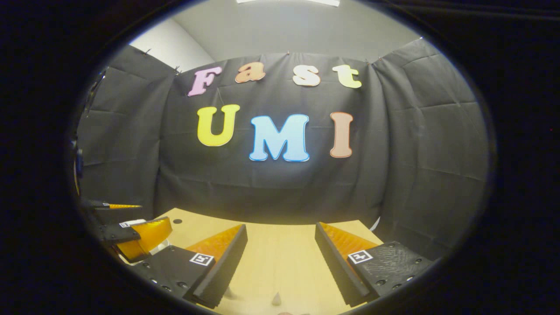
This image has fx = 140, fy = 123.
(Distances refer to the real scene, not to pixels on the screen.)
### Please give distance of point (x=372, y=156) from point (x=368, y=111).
around 0.366 m

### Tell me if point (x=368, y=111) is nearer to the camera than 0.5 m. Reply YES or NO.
NO

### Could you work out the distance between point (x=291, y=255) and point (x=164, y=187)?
around 0.968 m

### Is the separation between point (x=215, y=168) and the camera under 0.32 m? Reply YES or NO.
NO

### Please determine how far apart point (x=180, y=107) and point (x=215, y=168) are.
around 0.680 m

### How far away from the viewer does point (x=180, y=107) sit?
around 0.830 m

